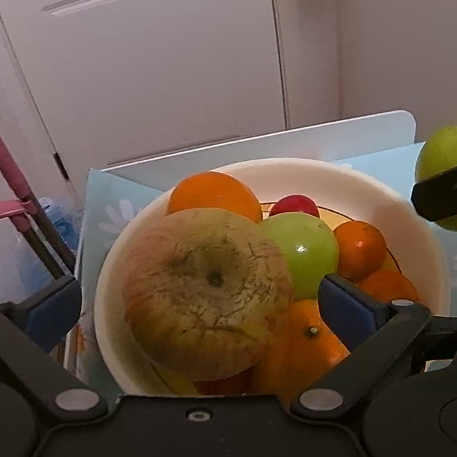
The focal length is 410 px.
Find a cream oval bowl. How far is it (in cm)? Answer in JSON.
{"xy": [342, 189], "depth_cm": 27.2}
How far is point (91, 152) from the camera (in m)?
1.321
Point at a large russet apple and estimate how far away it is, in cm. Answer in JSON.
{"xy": [206, 284], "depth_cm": 14.8}
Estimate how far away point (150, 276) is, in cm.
14.8
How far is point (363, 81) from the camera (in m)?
1.059
